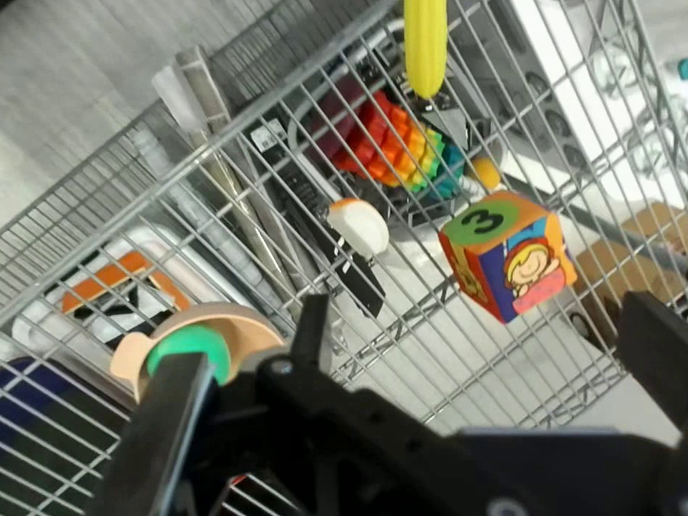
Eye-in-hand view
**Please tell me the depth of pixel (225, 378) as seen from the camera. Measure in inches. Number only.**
17.2

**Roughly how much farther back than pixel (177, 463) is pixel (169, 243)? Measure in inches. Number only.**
28.3

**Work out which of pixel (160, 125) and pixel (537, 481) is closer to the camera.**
pixel (537, 481)

